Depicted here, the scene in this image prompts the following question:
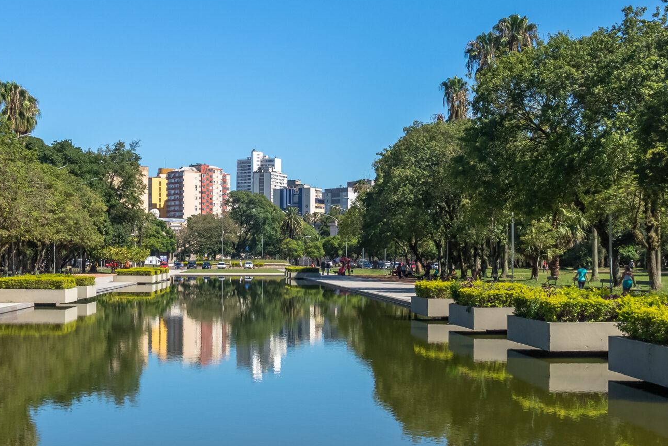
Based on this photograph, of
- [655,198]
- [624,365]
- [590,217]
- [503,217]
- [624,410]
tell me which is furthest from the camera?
[503,217]

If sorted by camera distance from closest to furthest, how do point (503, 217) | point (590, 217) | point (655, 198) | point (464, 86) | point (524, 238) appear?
1. point (655, 198)
2. point (590, 217)
3. point (503, 217)
4. point (524, 238)
5. point (464, 86)

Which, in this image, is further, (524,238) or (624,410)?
(524,238)

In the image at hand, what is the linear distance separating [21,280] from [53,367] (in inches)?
725

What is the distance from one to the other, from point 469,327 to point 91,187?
2276 inches

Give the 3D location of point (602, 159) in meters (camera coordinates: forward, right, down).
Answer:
(25.21, 7.48, -1.82)

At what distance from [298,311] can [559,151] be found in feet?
38.7

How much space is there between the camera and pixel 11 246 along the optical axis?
6281 cm

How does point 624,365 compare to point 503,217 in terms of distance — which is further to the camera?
point 503,217

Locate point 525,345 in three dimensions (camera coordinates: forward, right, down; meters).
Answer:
(19.65, 4.12, 2.61)

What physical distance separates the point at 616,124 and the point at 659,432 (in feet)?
49.7

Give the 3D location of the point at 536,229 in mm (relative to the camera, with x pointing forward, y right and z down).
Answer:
(47110, 10519, 288)

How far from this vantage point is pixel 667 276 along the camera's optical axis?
2428 inches

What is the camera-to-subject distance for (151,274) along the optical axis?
57.6 m

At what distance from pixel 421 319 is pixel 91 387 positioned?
52.3ft

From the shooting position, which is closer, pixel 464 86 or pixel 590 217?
pixel 590 217

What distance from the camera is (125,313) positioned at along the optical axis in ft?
103

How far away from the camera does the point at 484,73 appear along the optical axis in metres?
31.4

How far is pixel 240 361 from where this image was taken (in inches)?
715

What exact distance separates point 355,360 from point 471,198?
2017 cm

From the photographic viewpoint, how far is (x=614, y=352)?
1516 centimetres

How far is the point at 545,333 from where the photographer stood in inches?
711

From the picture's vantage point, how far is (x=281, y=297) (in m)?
43.9
